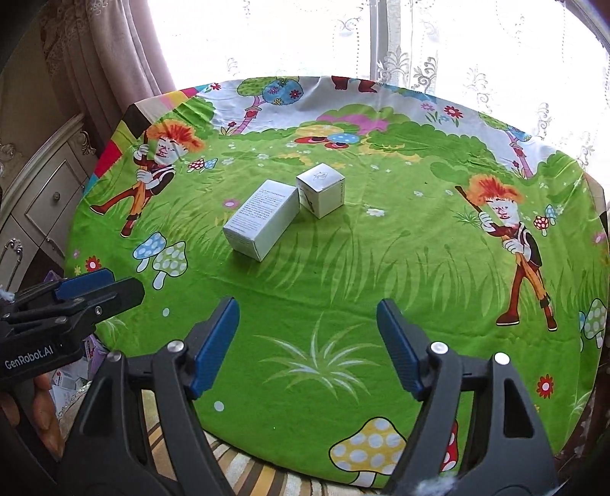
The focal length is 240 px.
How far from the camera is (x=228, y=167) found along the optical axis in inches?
14.01

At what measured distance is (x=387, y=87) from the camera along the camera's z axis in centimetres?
42.6

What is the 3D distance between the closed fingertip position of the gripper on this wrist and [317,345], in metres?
0.078

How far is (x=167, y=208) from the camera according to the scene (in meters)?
0.309

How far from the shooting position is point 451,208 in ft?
0.878

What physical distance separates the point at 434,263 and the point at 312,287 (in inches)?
5.16

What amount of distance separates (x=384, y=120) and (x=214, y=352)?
0.464 m

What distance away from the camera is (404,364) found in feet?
0.241

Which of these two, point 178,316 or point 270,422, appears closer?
point 270,422

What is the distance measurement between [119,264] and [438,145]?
548mm

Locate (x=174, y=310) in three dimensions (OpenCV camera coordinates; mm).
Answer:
(-140, 77, 208)

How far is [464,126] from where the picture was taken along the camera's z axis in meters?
0.367

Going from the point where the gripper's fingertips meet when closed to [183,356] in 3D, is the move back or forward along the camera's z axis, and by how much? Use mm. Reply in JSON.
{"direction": "back", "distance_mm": 62}

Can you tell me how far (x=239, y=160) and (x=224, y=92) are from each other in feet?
0.970

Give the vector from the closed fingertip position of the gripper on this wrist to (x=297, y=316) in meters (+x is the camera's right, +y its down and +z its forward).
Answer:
(-0.011, 0.035, 0.072)

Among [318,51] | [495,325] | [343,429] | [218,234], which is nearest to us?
[343,429]

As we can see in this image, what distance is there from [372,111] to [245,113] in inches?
11.12

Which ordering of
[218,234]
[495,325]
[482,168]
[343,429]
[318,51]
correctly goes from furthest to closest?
[318,51], [482,168], [218,234], [495,325], [343,429]

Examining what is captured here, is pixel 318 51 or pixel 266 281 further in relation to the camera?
pixel 318 51

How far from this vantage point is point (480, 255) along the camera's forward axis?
0.220m

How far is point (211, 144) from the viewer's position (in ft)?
1.378

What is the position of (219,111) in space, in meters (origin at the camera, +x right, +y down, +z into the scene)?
(-0.210, -0.295, 0.467)

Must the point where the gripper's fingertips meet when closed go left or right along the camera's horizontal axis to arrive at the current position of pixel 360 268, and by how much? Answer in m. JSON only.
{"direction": "right", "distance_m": 0.050}

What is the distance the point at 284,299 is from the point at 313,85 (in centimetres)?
48.2

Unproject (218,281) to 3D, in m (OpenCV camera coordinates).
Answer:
(-0.093, 0.046, 0.228)

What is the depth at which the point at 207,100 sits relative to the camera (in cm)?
46.4

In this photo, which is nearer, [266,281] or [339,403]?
[339,403]
